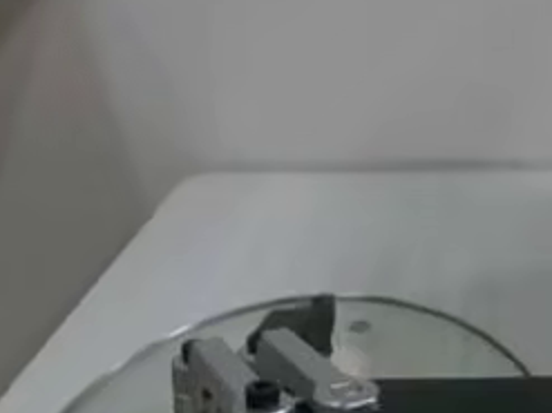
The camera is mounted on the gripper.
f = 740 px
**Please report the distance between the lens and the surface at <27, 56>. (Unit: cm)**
76 centimetres

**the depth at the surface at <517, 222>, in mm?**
586 millimetres

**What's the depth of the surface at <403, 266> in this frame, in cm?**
55 centimetres

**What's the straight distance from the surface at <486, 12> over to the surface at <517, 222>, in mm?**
188 millimetres

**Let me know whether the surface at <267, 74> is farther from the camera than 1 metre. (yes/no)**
No

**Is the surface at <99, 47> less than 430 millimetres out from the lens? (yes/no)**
No

